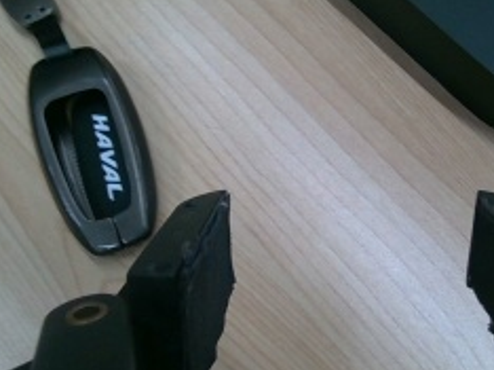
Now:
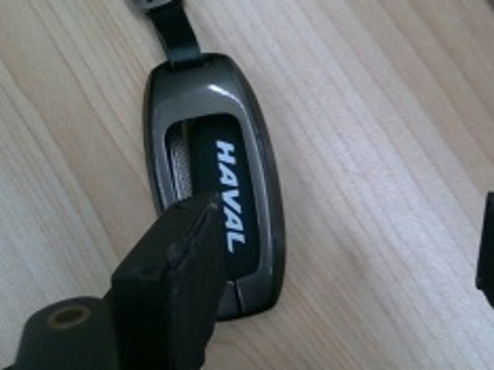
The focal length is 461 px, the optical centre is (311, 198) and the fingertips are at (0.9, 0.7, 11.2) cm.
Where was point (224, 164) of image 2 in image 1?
[100, 132]
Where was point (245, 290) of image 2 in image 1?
[122, 225]
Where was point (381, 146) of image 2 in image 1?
[234, 105]
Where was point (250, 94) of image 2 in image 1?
[114, 74]
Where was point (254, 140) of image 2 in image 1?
[118, 107]
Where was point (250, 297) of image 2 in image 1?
[127, 231]
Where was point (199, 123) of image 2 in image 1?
[77, 104]
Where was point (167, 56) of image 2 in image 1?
[44, 54]
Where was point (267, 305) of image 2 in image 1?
[143, 237]
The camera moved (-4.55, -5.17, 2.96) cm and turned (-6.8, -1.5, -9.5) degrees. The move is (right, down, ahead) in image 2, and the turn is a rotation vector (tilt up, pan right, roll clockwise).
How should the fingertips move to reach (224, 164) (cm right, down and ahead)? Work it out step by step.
In image 1: (100, 132)
Lens distortion: small
With the camera's turn undone = (100, 132) rotated by (6.8, 1.5, 9.5) degrees = (127, 42)
Parallax in y = 42 - 164 = -122 px
Pixels from centre = 42 - 198 = -156 px
Depth = (focal length * move down - pixels from centre * move ahead) / parallax = (461 * (-5.17) - (-156) * 2.96) / (-122) = (-2383.37 - (-461.76)) / (-122) = -1921.61 / (-122) = 15.8 cm
Right of the camera = (x - centre x) * depth / focal length = (224 - 311) * 15.8 / 461 = -3.0 cm
Down from the camera = (y - centre y) * depth / focal length = (164 - 198) * 15.8 / 461 = -1.2 cm
Offset = (right, down, depth) - fingertips = (-3.0, -1.2, 15.8) - (0.9, 0.7, 11.2) = (-3.9, -1.9, 4.6) cm
Between the fingers? no
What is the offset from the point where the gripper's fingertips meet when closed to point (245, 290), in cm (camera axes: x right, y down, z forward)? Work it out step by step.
In image 1: (122, 225)
Lens distortion: small
With the camera's turn undone = (122, 225) rotated by (6.8, 1.5, 9.5) degrees = (138, 140)
Parallax in y = 140 - 290 = -150 px
Pixels from centre = 140 - 198 = -58 px
Depth = (focal length * move down - pixels from centre * move ahead) / parallax = (461 * (-5.17) - (-58) * 2.96) / (-150) = (-2383.37 - (-171.68)) / (-150) = -2211.69 / (-150) = 14.7 cm
Right of the camera = (x - centre x) * depth / focal length = (245 - 311) * 14.7 / 461 = -2.1 cm
Down from the camera = (y - centre y) * depth / focal length = (290 - 198) * 14.7 / 461 = 2.9 cm
Offset = (right, down, depth) - fingertips = (-2.1, 2.9, 14.7) - (0.9, 0.7, 11.2) = (-3.0, 2.2, 3.5) cm
Between the fingers? no
